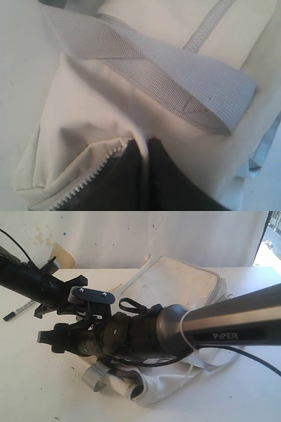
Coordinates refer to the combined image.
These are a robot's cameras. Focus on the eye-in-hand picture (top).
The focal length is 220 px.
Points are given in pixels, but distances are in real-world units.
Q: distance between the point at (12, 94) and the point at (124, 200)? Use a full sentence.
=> From the point at (12, 94) to the point at (124, 200) it is 15.8 cm.
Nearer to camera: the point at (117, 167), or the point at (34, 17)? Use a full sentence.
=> Between the point at (117, 167) and the point at (34, 17), the one more in the foreground is the point at (117, 167).
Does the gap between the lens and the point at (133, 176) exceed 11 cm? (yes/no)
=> No.
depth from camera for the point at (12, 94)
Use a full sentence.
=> The distance from the camera to the point at (12, 94) is 18.2 cm.
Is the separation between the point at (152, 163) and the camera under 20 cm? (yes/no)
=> Yes.
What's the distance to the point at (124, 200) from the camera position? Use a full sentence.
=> Seen from the camera, the point at (124, 200) lies at a depth of 6.5 cm.
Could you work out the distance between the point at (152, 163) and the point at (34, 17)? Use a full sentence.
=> Measured point to point, the point at (152, 163) and the point at (34, 17) are 16.9 cm apart.
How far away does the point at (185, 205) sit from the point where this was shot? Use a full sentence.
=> The point at (185, 205) is at a depth of 6.3 cm.
